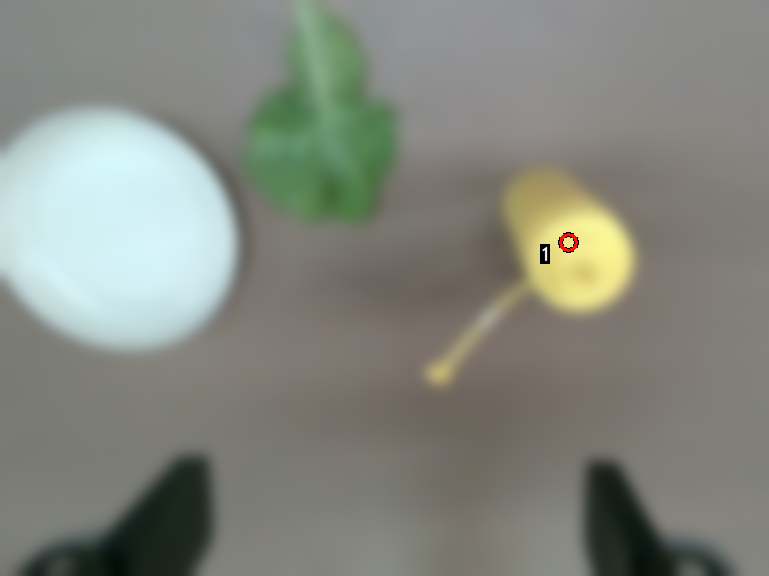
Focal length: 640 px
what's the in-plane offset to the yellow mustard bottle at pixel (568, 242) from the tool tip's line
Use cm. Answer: The move is 8.3 cm to the right and 3.7 cm up.
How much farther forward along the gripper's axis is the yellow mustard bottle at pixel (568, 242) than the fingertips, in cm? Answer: 21.0 cm in the pointing direction.
